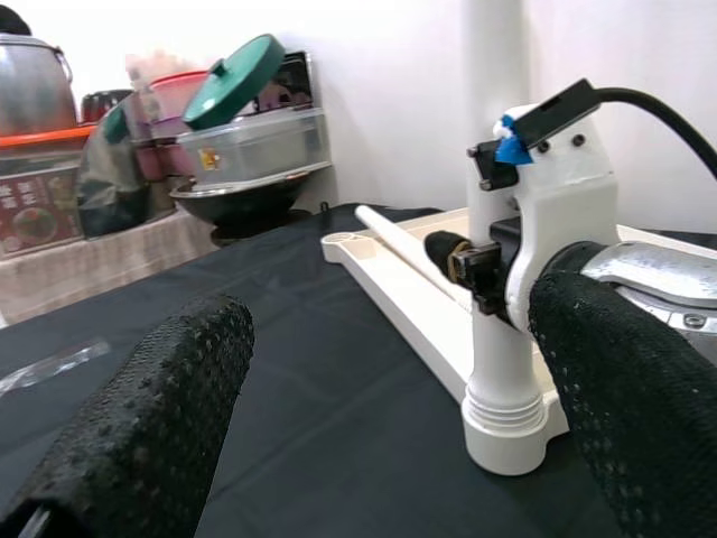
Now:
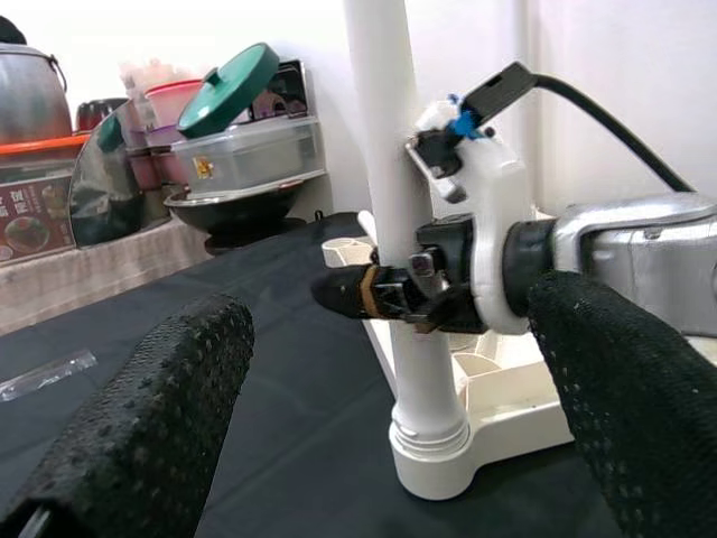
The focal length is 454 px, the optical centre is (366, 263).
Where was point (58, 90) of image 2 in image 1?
[64, 81]
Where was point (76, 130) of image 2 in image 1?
[82, 122]
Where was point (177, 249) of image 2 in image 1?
[183, 240]
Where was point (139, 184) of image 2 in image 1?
[145, 175]
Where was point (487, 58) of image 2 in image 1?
hidden
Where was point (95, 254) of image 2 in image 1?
[102, 246]
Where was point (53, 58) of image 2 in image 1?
[58, 49]
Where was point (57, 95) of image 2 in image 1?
[63, 87]
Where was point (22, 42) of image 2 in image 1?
[28, 33]
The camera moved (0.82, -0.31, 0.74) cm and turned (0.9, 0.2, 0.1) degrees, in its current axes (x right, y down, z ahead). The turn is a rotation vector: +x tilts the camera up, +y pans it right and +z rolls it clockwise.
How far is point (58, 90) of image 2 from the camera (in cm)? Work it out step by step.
In image 1: (64, 81)
Lens distortion: small
Without the rotation = (64, 81) rotated by (-0.9, -0.2, -0.1) degrees = (63, 89)
Disparity in x = 63 − 58 = 5 px, too small to triangulate
Depth by eye ≈ 107.4 cm
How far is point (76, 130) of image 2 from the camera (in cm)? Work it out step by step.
In image 1: (82, 122)
Lens distortion: small
Without the rotation = (82, 122) rotated by (-0.9, -0.2, -0.1) degrees = (81, 130)
Disparity in x = 81 − 76 = 5 px, too small to triangulate
Depth by eye ≈ 112.2 cm
